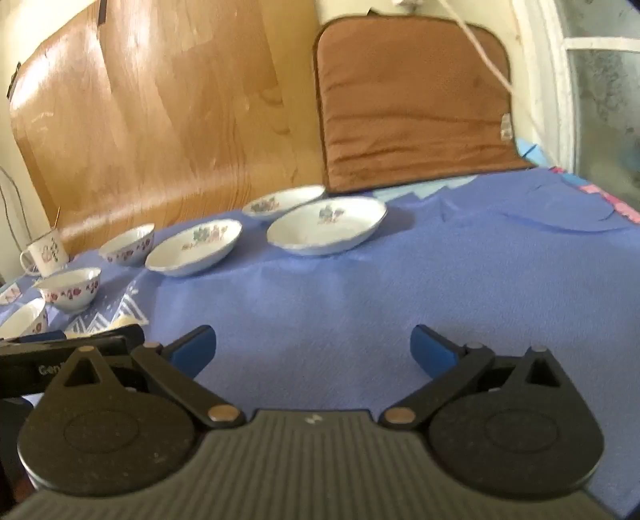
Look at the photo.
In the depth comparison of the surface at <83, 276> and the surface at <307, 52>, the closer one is the surface at <83, 276>.
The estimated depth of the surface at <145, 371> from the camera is 7.1 cm.
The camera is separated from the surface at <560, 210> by 23.2 cm.
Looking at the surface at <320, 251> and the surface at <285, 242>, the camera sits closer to the surface at <320, 251>.
